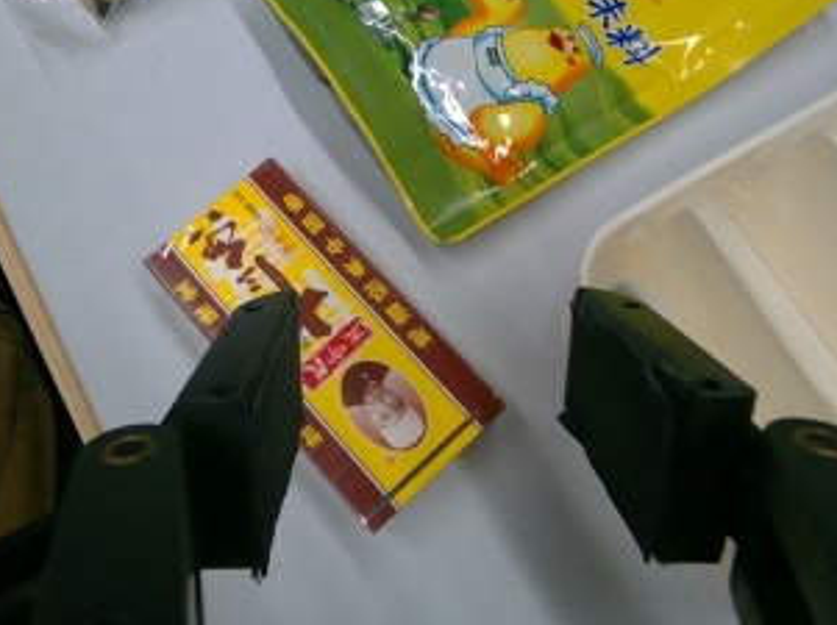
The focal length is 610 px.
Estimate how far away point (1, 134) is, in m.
0.25
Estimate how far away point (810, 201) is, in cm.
18.9
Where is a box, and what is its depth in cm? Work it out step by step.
Position in the image: (401, 404)
Edge pixels: (207, 211), (438, 467)
Apparent span = √((438 − 207)² + (467 − 211)²) = 345 px
True span ≈ 11.7 cm
Depth = focal length × true span ÷ apparent span = 610 × 11.7 ÷ 345 = 20.7 cm
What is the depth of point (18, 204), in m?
0.24
